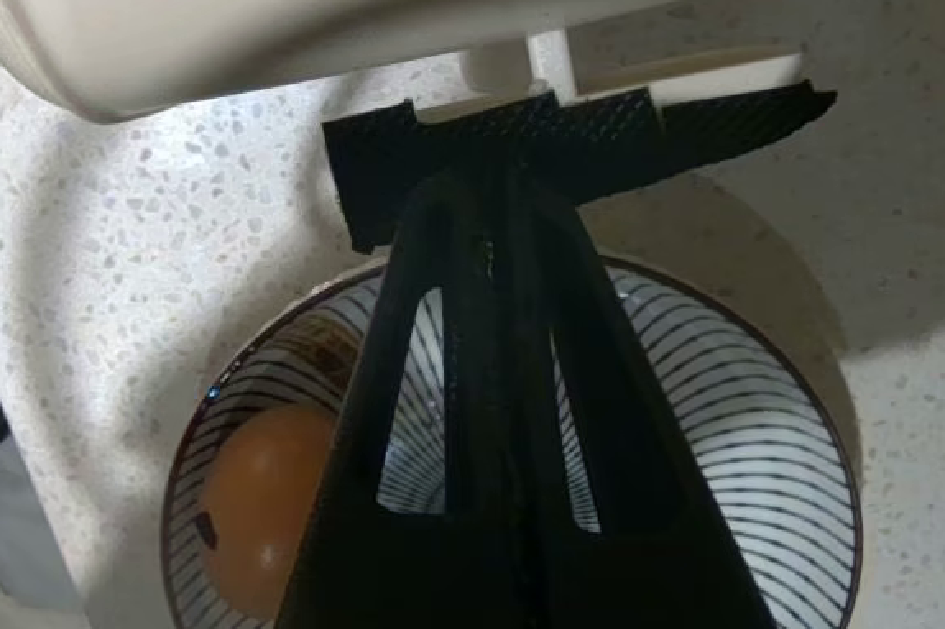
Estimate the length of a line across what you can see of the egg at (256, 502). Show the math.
Real size ≈ 5.1 cm
Endpoints: (224, 599), (289, 405)
Size in pixels = √((289 - 224)² + (599 - 405)²) = 205 px
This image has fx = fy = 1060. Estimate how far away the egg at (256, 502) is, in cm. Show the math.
Depth = focal length · real size / size in pixels = 1060 · 5.1 / 205 = 26.4 cm
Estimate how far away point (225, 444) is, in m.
0.270
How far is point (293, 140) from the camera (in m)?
0.273
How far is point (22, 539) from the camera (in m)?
0.958
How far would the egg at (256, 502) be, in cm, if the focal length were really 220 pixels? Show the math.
Depth = focal length · real size / size in pixels = 220 · 5.1 / 205 = 5.5 cm
